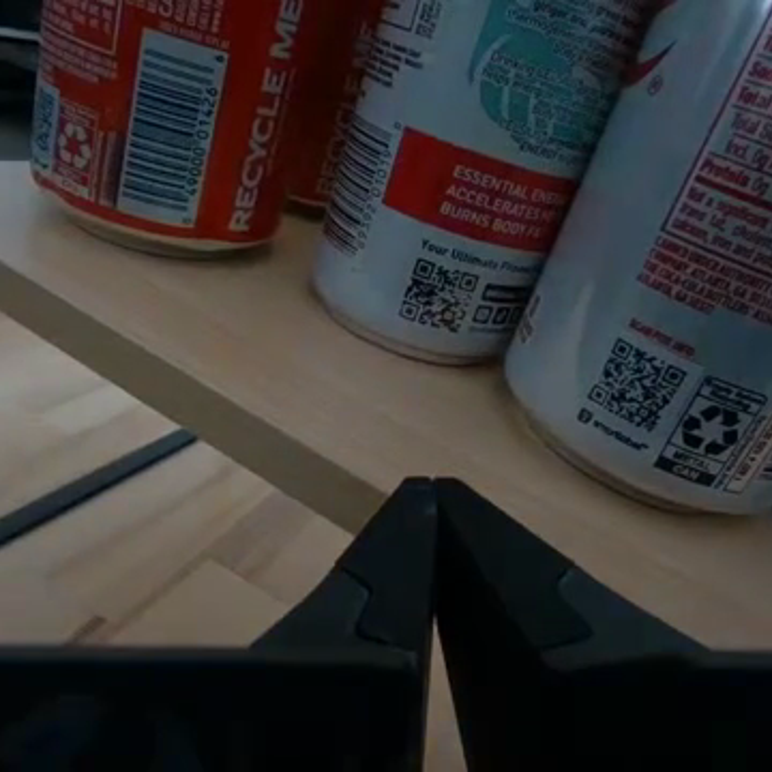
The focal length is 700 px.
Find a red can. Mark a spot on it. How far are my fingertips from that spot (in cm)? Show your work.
Where the fingertips would meet: at (437, 513), depth ≈ 11.0 cm
Red can: at (166, 84), depth ≈ 14.5 cm
Forward = object depth - fingertip depth = 14.5 - 11.0 = 3.5 cm
Right of the fingertips ≈ -5.4 cm
Down from the fingertips ≈ -8.4 cm
Total distance = √(forward² + right² + down²) = √(3.5² + (-5.4)² + (-8.4)²) = 10.6 cm
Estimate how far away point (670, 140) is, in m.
0.113
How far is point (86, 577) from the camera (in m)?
0.262
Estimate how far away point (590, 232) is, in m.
0.128
